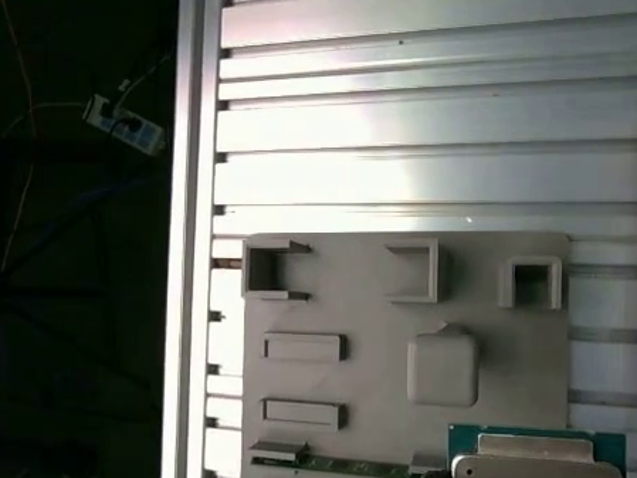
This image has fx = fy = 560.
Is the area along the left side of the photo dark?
Yes, it is dark.
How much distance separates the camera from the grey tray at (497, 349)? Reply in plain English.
That's 13.6 in.
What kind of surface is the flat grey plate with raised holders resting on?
A slotted silver metal surface
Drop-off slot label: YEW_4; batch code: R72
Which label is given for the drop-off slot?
The drop-off slot label is YEW_4.
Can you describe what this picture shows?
A grey plate with raised holders and a rounded block sits on a slotted silver metal surface, with circuit-board-like parts at the bottom and a dark area with a power strip and cables on the left.
